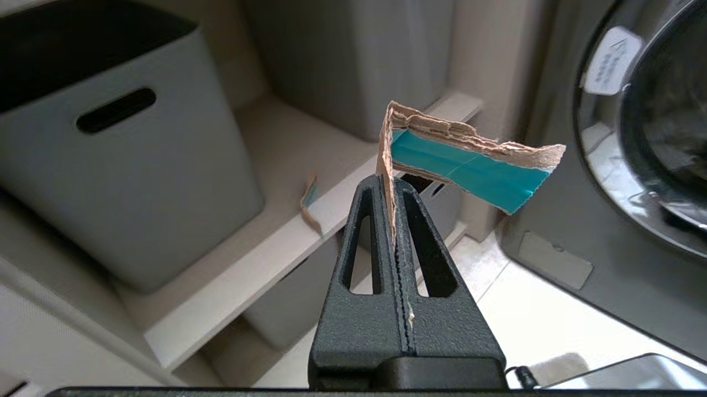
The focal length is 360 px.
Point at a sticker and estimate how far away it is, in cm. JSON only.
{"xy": [620, 46], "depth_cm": 51.0}
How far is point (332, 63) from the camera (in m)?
0.605
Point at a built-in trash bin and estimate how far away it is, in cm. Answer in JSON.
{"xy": [354, 53], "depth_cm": 54.9}
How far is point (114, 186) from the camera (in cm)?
39.3
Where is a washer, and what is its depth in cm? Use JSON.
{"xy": [607, 233], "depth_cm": 70.2}
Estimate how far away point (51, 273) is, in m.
0.337
